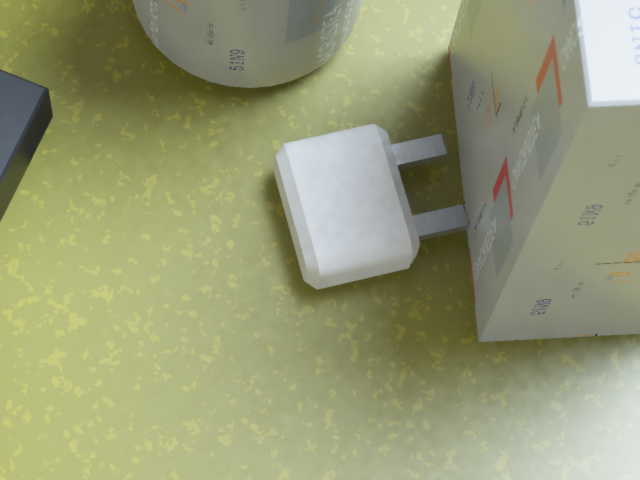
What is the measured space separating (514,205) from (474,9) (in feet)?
0.231

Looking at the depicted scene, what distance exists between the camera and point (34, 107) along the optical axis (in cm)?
54.8

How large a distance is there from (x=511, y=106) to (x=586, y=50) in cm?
8.2

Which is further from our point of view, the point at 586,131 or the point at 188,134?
the point at 188,134

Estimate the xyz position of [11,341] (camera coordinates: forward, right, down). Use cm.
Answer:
(54.7, -8.5, 2.8)

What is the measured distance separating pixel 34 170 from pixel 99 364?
0.060 meters

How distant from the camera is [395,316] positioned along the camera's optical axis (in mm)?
556

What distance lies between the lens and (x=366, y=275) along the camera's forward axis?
552 millimetres

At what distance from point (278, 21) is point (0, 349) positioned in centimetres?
11.8

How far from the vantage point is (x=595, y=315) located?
0.538 meters

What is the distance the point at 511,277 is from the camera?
1.646 feet

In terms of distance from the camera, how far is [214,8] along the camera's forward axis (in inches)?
20.70

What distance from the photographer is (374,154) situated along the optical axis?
552mm

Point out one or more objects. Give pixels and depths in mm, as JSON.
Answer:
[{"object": "plug", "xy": [357, 203], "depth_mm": 547}]

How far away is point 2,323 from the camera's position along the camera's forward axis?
1.798ft

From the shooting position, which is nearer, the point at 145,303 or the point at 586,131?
the point at 586,131

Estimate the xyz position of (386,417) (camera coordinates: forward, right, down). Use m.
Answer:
(0.546, 0.018, 0.049)

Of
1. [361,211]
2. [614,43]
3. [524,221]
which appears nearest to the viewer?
[614,43]
